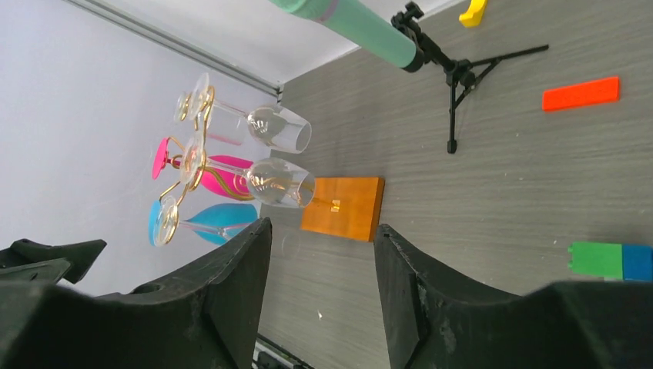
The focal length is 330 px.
**Camera-wise, the point at column 429, row 302 or the point at column 546, row 164, which is closer?**
the point at column 429, row 302

**What distance is the point at column 473, row 276 from the camera at?**
about 46cm

**how far apart the point at column 473, row 276 and the point at column 574, row 246**
about 15cm

**In this image, which is closer: the point at column 574, row 246 or the point at column 545, row 164?**
the point at column 574, row 246

